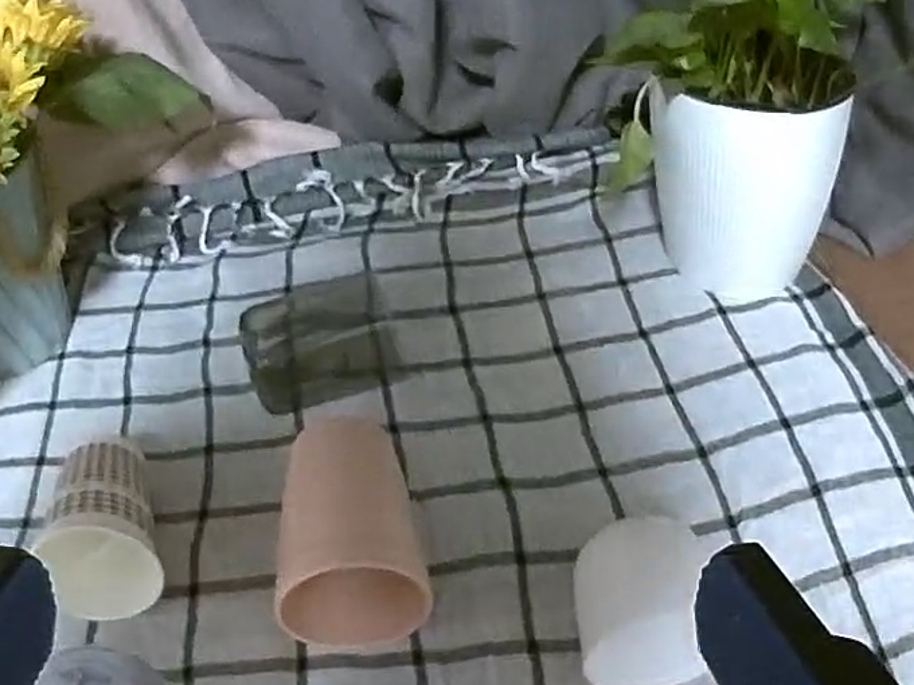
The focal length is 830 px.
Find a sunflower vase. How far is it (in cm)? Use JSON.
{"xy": [0, 282], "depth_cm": 54.1}
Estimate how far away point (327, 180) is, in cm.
67.5
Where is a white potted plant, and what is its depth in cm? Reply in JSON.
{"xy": [750, 187], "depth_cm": 47.6}
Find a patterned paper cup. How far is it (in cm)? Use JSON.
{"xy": [100, 533], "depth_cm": 39.0}
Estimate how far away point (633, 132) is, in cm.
48.8
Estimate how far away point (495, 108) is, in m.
0.65
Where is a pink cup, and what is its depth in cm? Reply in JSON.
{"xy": [351, 533], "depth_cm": 36.8}
